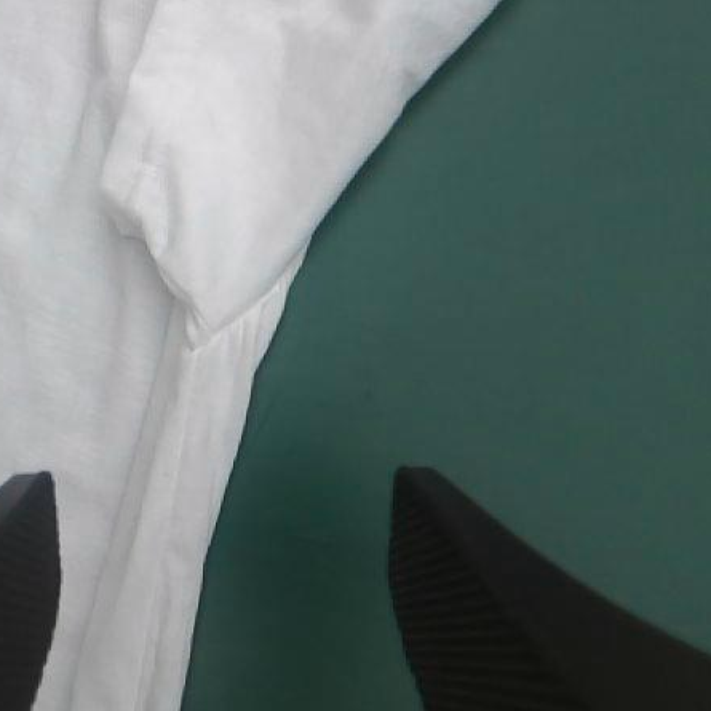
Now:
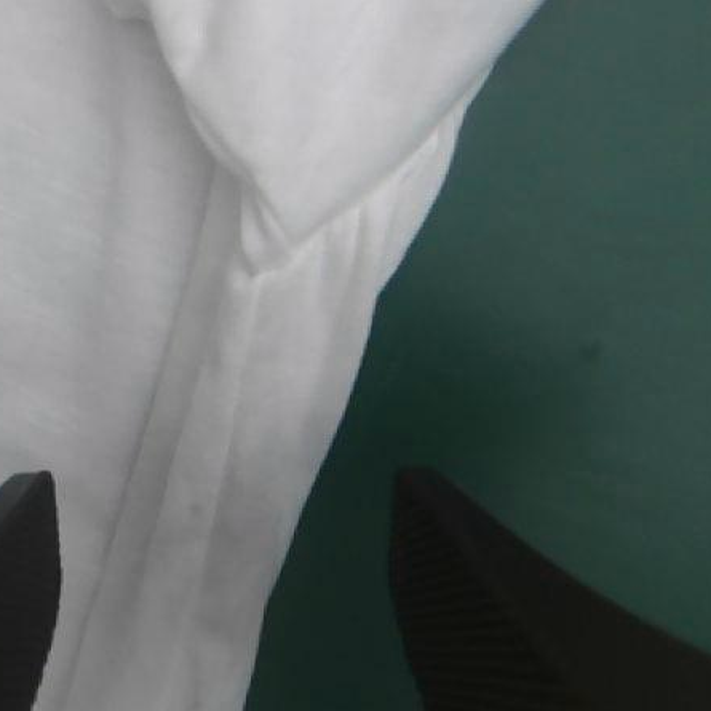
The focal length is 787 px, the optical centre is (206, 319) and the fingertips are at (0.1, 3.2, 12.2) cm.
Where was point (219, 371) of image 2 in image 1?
[178, 399]
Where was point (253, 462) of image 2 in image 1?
[197, 448]
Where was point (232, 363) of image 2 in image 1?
[184, 394]
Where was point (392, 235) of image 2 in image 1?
[261, 331]
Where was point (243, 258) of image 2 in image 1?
[187, 340]
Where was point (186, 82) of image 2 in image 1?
[158, 259]
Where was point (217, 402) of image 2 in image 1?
[177, 416]
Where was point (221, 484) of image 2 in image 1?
[180, 460]
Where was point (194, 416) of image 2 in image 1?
[164, 425]
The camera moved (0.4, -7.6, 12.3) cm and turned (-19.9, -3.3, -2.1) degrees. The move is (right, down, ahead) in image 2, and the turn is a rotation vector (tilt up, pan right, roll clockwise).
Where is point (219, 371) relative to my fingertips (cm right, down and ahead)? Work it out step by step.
Match in image 1: (178, 399)
Lens distortion: small
Corrected for the turn = (178, 399) rotated by (19.9, 3.3, 2.1) degrees = (226, 121)
Parallax in y = 121 - 371 = -250 px
Pixels from centre = 121 - 319 = -198 px
Depth = (focal length × move down - pixels from centre × move ahead) / parallax = (787 × (-7.6) - (-198) × 12.3) / (-250) = (-5981.2 - (-2435.4)) / (-250) = -3545.8 / (-250) = 14.2 cm
Right of the camera = (x - centre x) × depth / focal length = (219 - 206) × 14.2 / 787 = 0.2 cm
Down from the camera = (y - centre y) × depth / focal length = (371 - 319) × 14.2 / 787 = 0.9 cm
Offset = (right, down, depth) - fingertips = (0.2, 0.9, 14.2) - (0.1, 3.2, 12.2) = (0.1, -2.3, 2.0) cm
If I closed now, would that point be between the fingertips? no
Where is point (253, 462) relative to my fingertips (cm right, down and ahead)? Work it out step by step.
Match in image 1: (197, 448)
Lens distortion: small
Corrected for the turn = (197, 448) rotated by (19.9, 3.3, 2.1) degrees = (243, 172)
Parallax in y = 172 - 462 = -290 px
Pixels from centre = 172 - 319 = -147 px
Depth = (focal length × move down - pixels from centre × move ahead) / parallax = (787 × (-7.6) - (-147) × 12.3) / (-290) = (-5981.2 - (-1808.1)) / (-290) = -4173.1 / (-290) = 14.4 cm
Right of the camera = (x - centre x) × depth / focal length = (253 - 206) × 14.4 / 787 = 0.9 cm
Down from the camera = (y - centre y) × depth / focal length = (462 - 319) × 14.4 / 787 = 2.6 cm
Offset = (right, down, depth) - fingertips = (0.9, 2.6, 14.4) - (0.1, 3.2, 12.2) = (0.8, -0.6, 2.2) cm
If I closed now, would that point be between the fingertips? no
